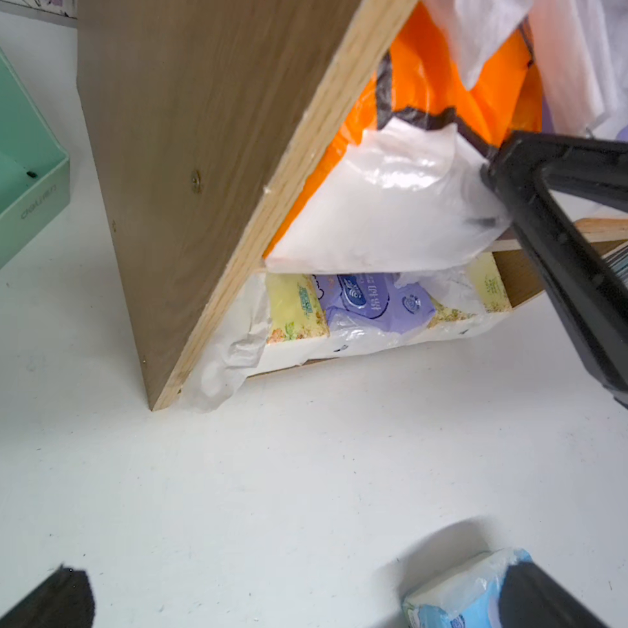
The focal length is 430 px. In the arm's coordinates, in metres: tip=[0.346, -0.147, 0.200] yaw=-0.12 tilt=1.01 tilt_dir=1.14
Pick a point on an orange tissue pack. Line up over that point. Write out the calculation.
Orange tissue pack: at (425, 83)
Spot straight below the gripper: (156, 579)
Offset right in the image ≈ 0.024 m
Offset up in the image ≈ 0.126 m
Image right, in the arm's axes = (cos(yaw), sin(yaw)) = (cos(-0.12), sin(-0.12)) = (0.993, -0.120)
Image up, in the arm's axes = (-sin(yaw), cos(yaw)) = (0.120, 0.993)
Move = offset right × image right + offset up × image up = 0.024 × (0.993, -0.120) + 0.126 × (0.120, 0.993) = (0.039, 0.122) m
Goal = tip + move = (0.346, -0.147) + (0.039, 0.122) = (0.385, -0.025) m
Distance to move = √(0.039² + 0.122²) = 0.128 m
Lined up to begin with (within 0.02 m)? 0.128 ≥ 0.02, so no
